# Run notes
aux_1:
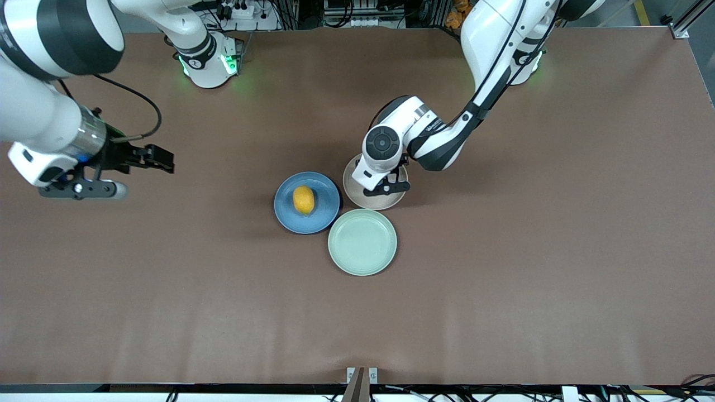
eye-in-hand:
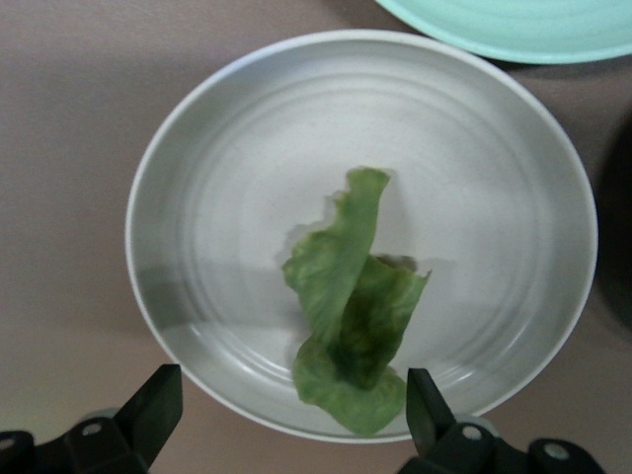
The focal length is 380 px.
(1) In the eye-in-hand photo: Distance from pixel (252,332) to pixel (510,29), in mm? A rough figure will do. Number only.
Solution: 175
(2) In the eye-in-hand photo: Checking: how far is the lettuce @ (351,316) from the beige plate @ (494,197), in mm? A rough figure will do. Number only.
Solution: 79
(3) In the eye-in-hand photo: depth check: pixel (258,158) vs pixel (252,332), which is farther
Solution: pixel (252,332)
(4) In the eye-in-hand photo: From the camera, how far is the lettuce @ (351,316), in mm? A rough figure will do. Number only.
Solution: 161
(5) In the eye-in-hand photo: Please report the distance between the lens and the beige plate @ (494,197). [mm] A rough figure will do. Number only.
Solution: 161
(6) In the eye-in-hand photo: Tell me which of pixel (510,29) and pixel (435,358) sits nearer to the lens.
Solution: pixel (510,29)
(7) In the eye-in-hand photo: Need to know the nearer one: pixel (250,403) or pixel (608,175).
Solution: pixel (608,175)
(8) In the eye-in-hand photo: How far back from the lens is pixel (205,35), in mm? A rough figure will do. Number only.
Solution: 152
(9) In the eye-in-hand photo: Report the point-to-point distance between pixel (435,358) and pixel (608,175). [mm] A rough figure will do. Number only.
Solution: 117
